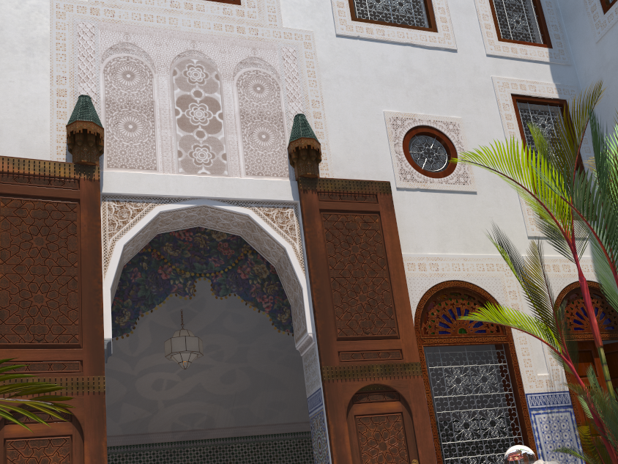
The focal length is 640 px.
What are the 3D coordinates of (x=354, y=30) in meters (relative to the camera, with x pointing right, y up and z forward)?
(0.30, 1.31, 4.51)

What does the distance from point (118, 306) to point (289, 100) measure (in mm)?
1620

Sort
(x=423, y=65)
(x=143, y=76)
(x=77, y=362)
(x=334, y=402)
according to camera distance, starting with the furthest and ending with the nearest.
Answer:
(x=423, y=65) > (x=143, y=76) > (x=334, y=402) > (x=77, y=362)

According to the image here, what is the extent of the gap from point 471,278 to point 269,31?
1995 millimetres

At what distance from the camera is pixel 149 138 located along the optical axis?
371cm

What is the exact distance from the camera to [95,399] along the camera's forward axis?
9.60 feet

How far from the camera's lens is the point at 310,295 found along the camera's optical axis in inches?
139

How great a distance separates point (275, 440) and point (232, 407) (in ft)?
1.55

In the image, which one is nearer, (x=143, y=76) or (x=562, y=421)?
(x=562, y=421)

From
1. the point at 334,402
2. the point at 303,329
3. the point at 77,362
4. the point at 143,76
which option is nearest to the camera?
the point at 77,362

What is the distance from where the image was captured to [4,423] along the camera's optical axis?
2766 mm

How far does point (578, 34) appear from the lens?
5.01 m

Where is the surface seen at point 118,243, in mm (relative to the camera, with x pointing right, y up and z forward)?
(-985, -65, 3377)

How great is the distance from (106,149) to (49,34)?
770 mm

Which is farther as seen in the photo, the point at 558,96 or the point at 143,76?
the point at 558,96

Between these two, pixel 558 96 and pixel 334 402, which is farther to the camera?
pixel 558 96

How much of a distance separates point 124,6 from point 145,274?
1597mm

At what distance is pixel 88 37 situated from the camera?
389 centimetres

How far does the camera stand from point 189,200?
11.8 ft

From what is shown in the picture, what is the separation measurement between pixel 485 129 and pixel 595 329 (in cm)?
175

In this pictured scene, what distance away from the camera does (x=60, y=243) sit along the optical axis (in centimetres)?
321

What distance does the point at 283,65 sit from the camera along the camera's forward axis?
4205mm

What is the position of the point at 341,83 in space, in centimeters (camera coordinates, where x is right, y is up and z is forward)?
(21, 93, 429)
